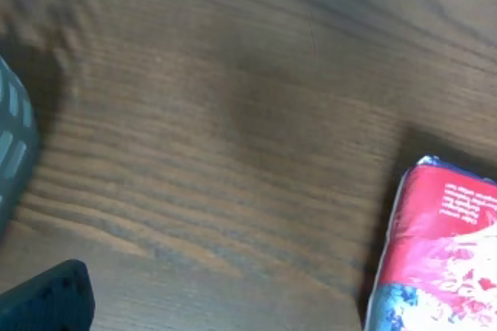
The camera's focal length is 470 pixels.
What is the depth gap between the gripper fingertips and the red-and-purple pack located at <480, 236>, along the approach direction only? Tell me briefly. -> The red-and-purple pack located at <480, 236>: 0.15 m.
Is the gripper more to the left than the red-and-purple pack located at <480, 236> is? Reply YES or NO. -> YES
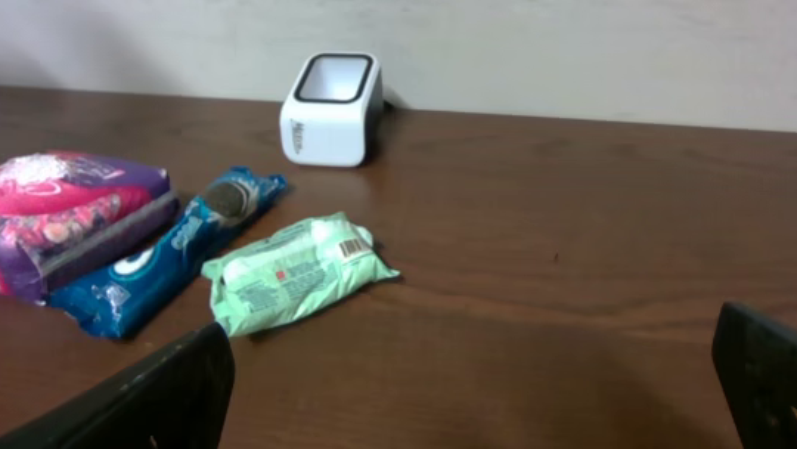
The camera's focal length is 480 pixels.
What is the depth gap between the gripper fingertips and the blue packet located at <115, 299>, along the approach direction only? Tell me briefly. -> The blue packet located at <115, 299>: 0.17 m.
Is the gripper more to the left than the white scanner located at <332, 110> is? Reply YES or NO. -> NO
